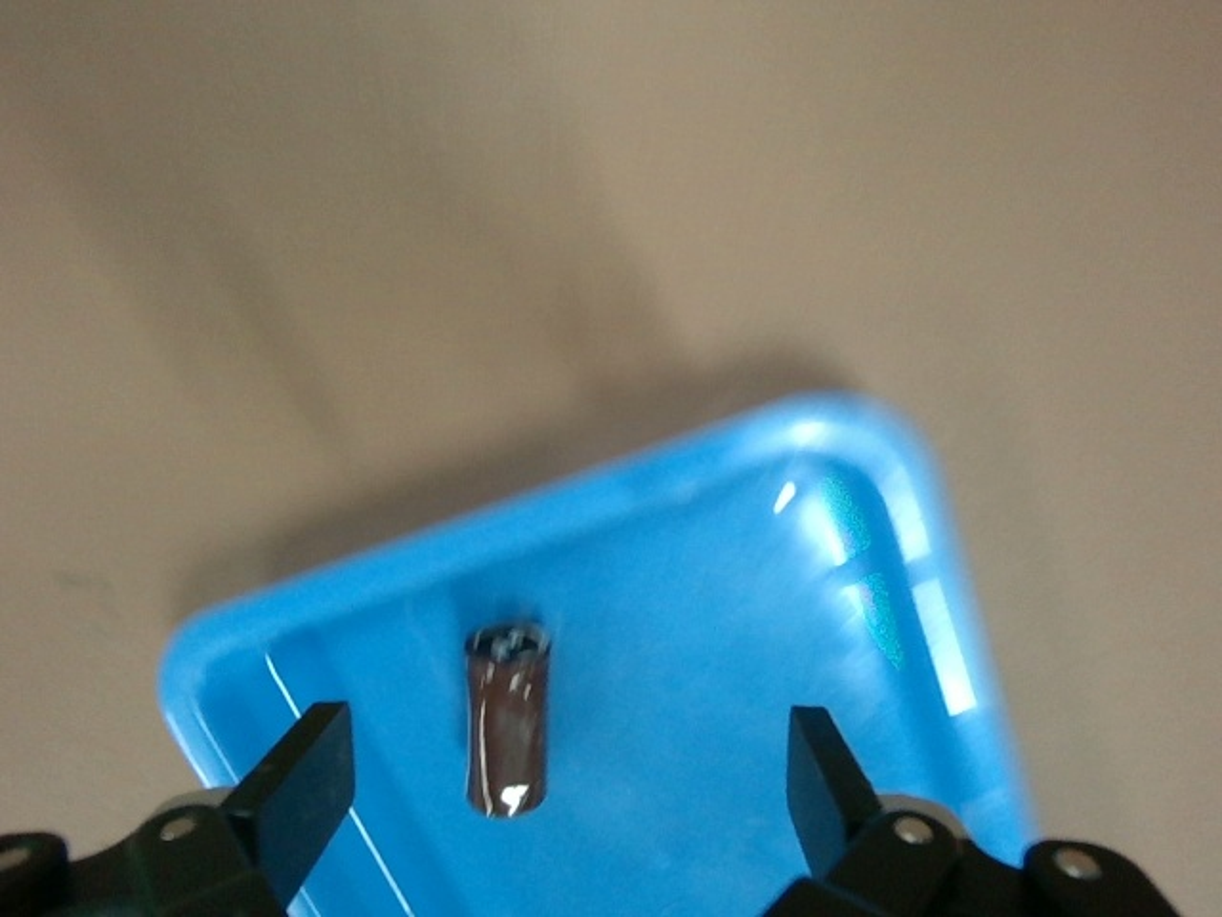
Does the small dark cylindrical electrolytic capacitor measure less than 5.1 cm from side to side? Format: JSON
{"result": true}
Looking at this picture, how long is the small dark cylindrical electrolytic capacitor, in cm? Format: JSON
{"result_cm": 6}
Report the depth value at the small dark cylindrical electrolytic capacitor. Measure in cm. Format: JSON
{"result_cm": 24}
